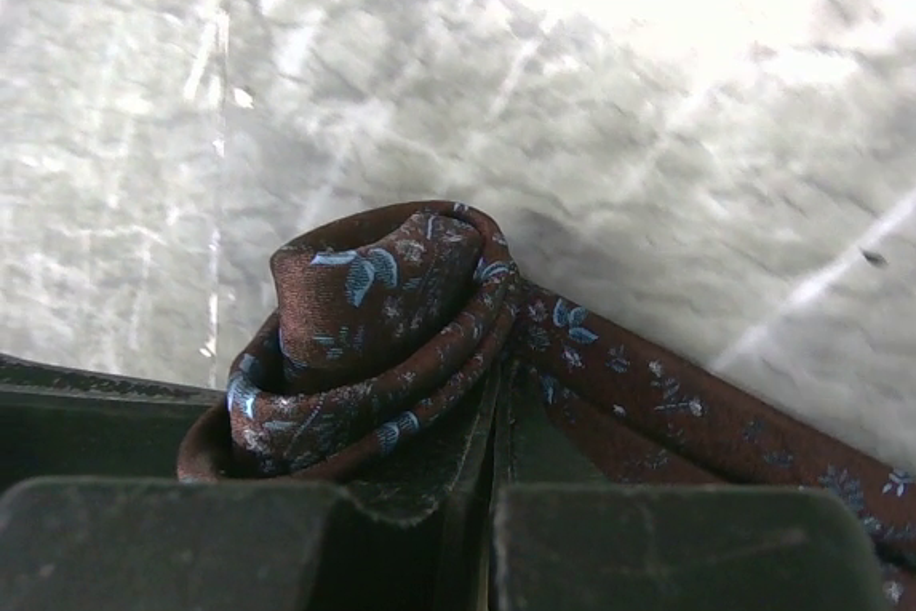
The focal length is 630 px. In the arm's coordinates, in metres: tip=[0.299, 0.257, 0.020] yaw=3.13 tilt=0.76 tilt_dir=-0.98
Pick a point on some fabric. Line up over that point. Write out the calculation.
Fabric: pixel (403, 298)
Going straight down, the gripper lands at: (516, 367)
Offset right in the picture ~ 0.011 m, ignoring height (the point only appears left of the landing spot because of the viewpoint)
Offset up in the picture ~ 0.032 m
Picture right, in the arm's axes = (cos(yaw), sin(yaw)) = (cos(3.13), sin(3.13)) = (-1.000, 0.012)
Picture up, in the arm's axes = (-sin(yaw), cos(yaw)) = (-0.012, -1.000)
Move = offset right * picture right + offset up * picture up = 0.011 * (-1.000, 0.012) + 0.032 * (-0.012, -1.000) = (-0.011, -0.032) m
New position = tip + move = (0.299, 0.257) + (-0.011, -0.032) = (0.288, 0.225) m
Distance to move = sqrt((-0.011)**2 + (-0.032)**2) = 0.034 m
Already lined up (within 0.02 m)? 0.034 >= 0.02, so no
